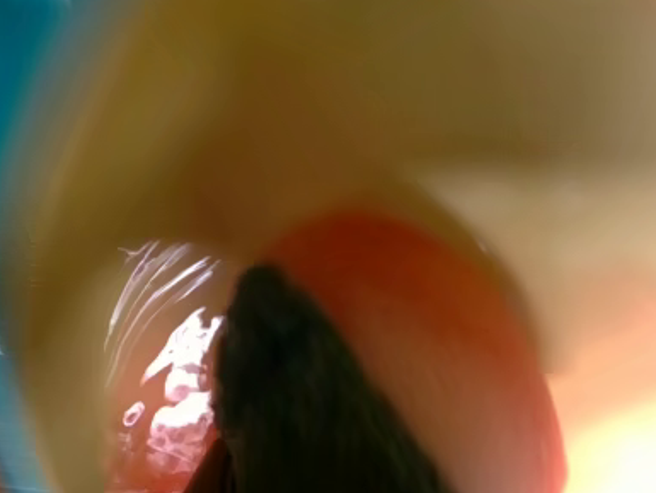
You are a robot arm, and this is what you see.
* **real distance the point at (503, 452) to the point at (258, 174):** 2.3 inches
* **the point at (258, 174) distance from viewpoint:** 3.0 inches
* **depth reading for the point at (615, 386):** 3.5 inches
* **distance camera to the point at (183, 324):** 3.5 inches
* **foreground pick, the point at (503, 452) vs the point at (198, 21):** The point at (198, 21)
